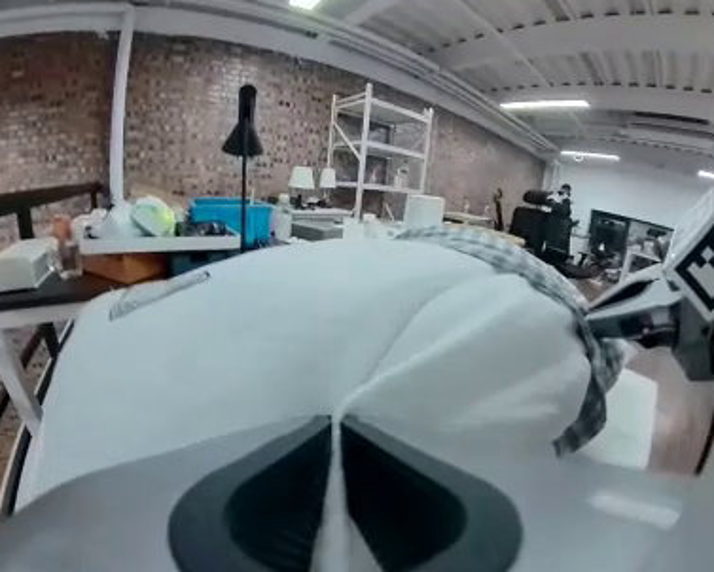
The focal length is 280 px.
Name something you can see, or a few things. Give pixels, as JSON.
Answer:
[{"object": "pillow", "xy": [279, 351]}]

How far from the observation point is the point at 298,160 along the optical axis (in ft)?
9.458

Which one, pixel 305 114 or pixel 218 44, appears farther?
pixel 305 114

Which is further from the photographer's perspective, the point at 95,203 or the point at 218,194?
the point at 218,194

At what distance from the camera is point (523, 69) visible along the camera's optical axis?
308.7 cm

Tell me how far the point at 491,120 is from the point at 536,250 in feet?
9.762

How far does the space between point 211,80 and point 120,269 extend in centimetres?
258.4

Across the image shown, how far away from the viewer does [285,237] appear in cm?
114.0

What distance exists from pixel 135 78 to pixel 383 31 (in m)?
2.766

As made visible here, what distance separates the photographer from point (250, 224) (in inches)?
39.68

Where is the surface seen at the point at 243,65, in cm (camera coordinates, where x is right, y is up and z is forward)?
(-106.4, 216.0, 222.1)

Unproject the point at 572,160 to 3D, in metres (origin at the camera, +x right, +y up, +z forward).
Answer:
(4.241, 2.383, 4.662)

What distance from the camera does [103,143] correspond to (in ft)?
5.750

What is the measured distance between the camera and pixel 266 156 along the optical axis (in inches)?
105.10

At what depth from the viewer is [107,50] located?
1472 mm

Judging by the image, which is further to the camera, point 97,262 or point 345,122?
point 345,122

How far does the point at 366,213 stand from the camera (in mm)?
3586

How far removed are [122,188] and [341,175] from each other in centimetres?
229.2
